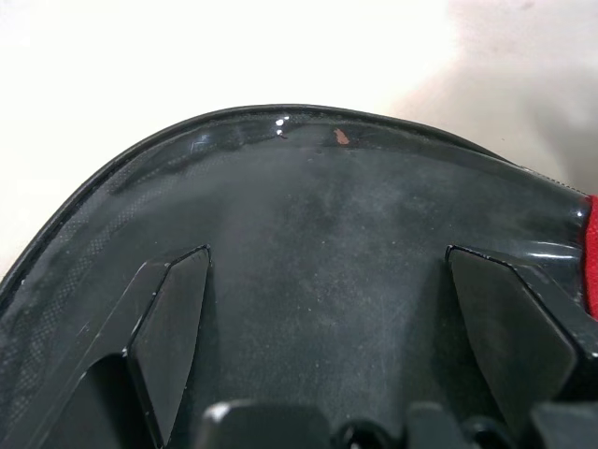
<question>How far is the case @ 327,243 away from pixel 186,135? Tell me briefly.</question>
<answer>About 6 cm, straight-line.</answer>
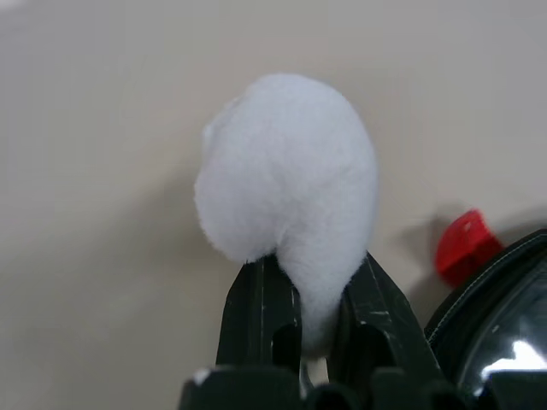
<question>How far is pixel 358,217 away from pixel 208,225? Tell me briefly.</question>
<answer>About 3 cm, straight-line.</answer>
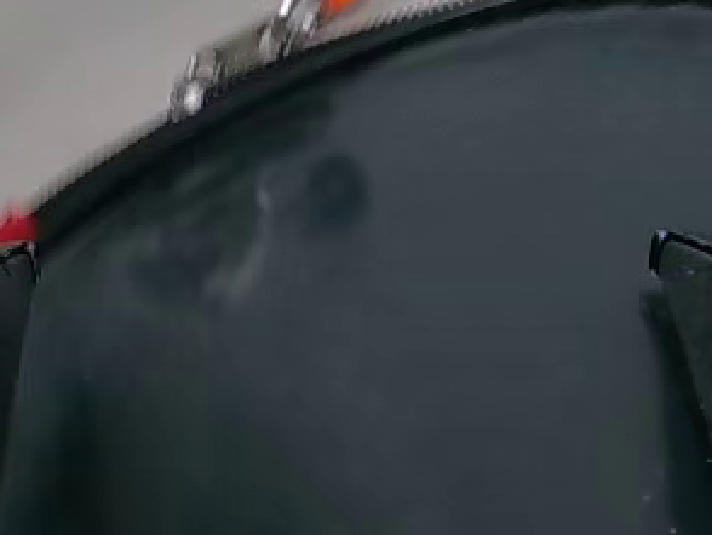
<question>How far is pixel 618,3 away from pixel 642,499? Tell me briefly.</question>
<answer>About 7 cm, straight-line.</answer>
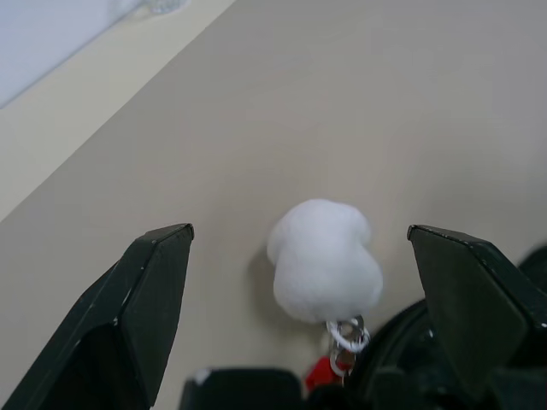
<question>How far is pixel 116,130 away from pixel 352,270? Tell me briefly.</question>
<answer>About 27 cm, straight-line.</answer>
